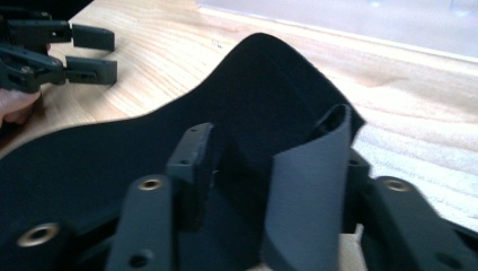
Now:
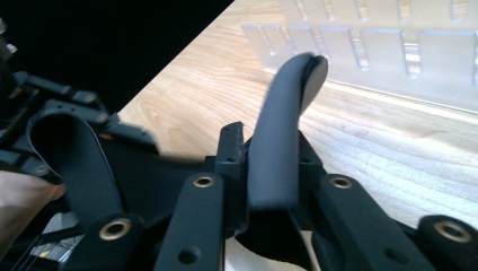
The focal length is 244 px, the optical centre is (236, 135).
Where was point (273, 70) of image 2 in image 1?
[211, 11]
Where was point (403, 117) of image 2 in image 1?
[357, 63]
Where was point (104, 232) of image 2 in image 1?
on the gripper
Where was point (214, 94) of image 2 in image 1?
[136, 39]
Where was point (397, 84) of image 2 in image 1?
[354, 18]
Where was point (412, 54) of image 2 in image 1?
out of view
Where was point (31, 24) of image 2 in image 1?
out of view
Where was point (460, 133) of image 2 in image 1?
[424, 80]
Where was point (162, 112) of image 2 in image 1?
hidden
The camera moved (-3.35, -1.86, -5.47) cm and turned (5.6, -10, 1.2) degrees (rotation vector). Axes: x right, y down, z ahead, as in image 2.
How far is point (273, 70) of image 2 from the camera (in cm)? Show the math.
Match in image 1: (211, 11)
Lens distortion: small
With the camera's turn undone = (211, 11) rotated by (-5.6, 10, -1.2) degrees = (252, 40)
Shift in y = 40 - 70 = -30 px
Pixels from centre = 40 - 135 = -95 px
Depth = (focal length * move down - pixels from centre * move ahead) / shift = (244 * (-1.86) - (-95) * (-5.47)) / (-30) = (-453.84 - 519.65) / (-30) = -973.49 / (-30) = 32.4 cm
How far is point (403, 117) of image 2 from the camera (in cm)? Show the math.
Match in image 1: (357, 63)
Lens distortion: small
With the camera's turn undone = (357, 63) rotated by (-5.6, 10, -1.2) degrees = (410, 79)
Shift in y = 79 - 117 = -38 px
Pixels from centre = 79 - 135 = -56 px
Depth = (focal length * move down - pixels from centre * move ahead) / shift = (244 * (-1.86) - (-56) * (-5.47)) / (-38) = (-453.84 - 306.32) / (-38) = -760.16 / (-38) = 20.0 cm
